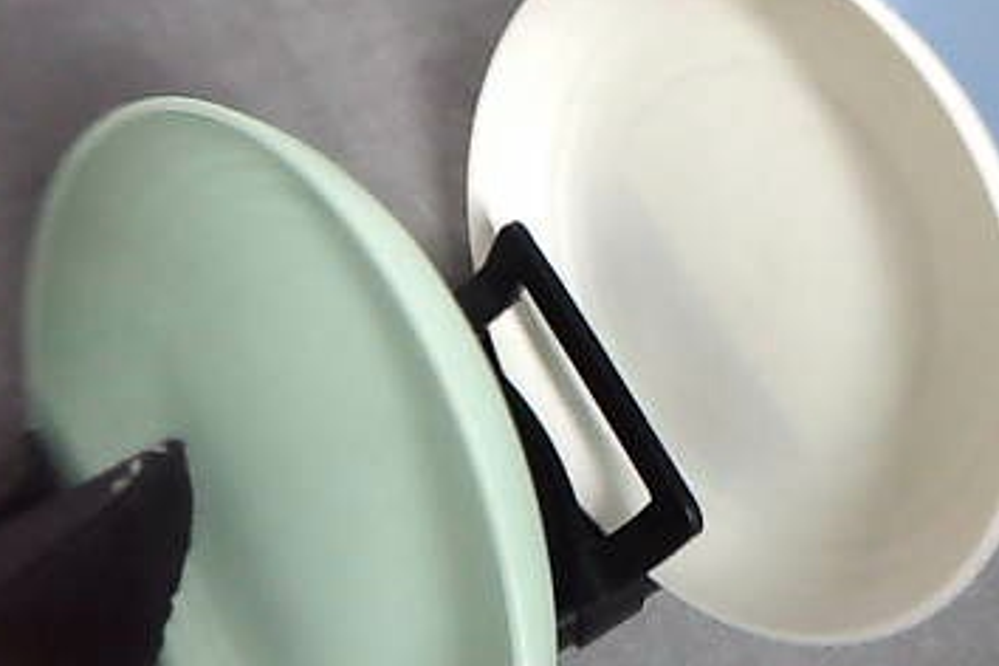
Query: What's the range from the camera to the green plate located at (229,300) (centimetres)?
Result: The green plate lies at roughly 32.1 cm from the camera.
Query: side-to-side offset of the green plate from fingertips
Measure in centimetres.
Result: Lining my fingers up with the green plate takes a sideways move of 9.7 cm to the left.
